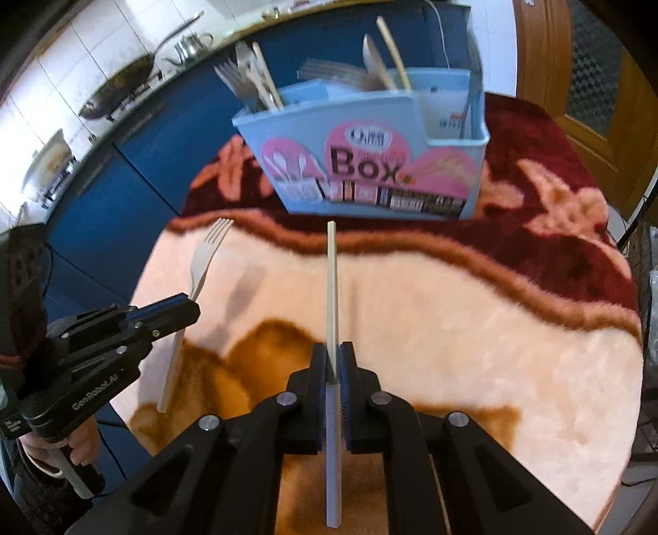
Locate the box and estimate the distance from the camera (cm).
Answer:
[370, 165], 16.6 cm

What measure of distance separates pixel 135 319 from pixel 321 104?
0.184 meters

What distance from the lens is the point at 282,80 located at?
1.823 ft

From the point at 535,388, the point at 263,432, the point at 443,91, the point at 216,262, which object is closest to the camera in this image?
the point at 263,432

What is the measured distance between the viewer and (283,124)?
15.1 centimetres

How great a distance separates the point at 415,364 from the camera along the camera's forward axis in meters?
0.149

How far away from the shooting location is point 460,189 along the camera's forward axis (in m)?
0.163

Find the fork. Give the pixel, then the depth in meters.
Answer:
(204,264), 0.171 meters

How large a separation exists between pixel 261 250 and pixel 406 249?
0.130 metres

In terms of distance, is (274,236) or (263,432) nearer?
(263,432)

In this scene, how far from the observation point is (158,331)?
0.442 feet

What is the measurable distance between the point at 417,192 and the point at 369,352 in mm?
124

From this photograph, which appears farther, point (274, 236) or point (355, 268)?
point (274, 236)

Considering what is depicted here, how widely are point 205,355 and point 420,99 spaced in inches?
11.12

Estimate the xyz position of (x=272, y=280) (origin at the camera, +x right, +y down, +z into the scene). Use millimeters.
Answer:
(-49, -5, 211)

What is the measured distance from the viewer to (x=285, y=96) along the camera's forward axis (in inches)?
7.19

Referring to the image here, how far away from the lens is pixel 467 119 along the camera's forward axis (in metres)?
0.150

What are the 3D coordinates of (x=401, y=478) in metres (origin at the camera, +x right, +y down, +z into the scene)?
(0.017, 0.045, 0.044)

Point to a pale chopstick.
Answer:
[331, 284]

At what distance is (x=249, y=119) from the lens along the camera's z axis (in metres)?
0.154
